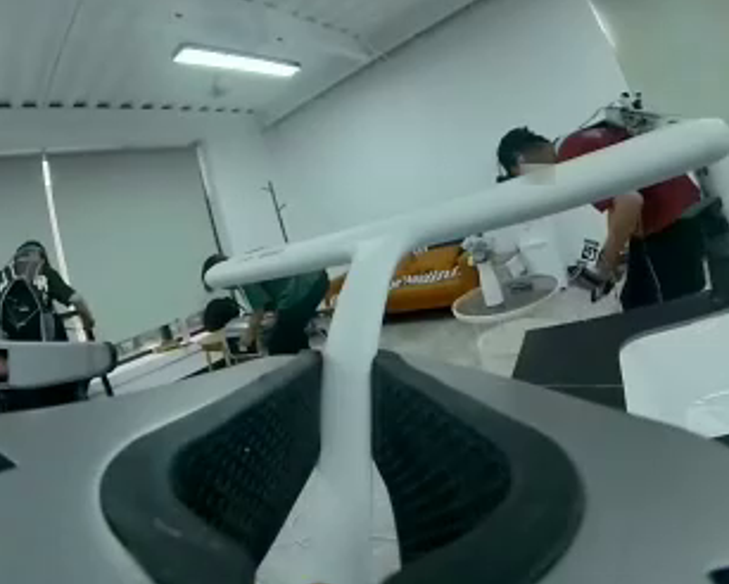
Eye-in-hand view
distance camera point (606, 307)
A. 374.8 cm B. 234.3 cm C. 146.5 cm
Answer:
B
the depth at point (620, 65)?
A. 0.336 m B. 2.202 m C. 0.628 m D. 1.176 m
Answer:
B
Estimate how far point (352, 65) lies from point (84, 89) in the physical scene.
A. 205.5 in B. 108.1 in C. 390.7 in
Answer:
B
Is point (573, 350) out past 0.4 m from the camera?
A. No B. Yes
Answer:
B
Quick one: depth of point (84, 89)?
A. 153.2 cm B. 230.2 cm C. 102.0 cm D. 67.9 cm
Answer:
B
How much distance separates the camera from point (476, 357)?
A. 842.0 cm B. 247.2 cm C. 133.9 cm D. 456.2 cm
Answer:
B
